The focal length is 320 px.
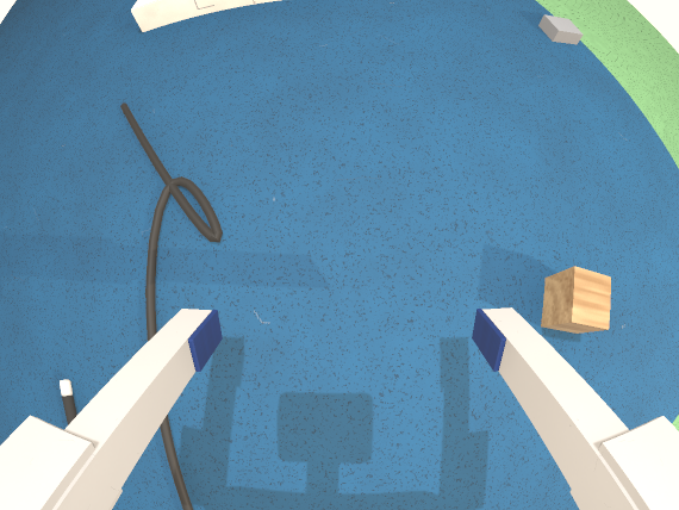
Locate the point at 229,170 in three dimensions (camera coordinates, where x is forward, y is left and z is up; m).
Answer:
(0.189, 0.069, 0.052)

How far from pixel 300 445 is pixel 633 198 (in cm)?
29.7

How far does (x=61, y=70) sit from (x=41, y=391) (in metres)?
0.351

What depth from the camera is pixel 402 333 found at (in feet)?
0.531

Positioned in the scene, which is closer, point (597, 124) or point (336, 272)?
point (336, 272)

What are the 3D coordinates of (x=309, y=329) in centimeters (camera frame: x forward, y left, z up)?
(16.3, 1.6, -3.8)

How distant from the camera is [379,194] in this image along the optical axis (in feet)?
0.600

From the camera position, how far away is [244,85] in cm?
20.9

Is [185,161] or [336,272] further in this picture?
[185,161]

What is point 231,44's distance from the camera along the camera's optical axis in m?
0.224

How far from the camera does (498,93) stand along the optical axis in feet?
0.675

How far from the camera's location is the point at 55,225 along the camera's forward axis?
0.601 ft

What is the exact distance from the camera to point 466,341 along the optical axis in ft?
0.524

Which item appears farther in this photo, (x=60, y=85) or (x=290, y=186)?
(x=60, y=85)

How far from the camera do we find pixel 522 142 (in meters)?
0.194

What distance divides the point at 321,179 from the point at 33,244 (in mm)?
240

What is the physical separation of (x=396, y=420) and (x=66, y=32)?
602mm
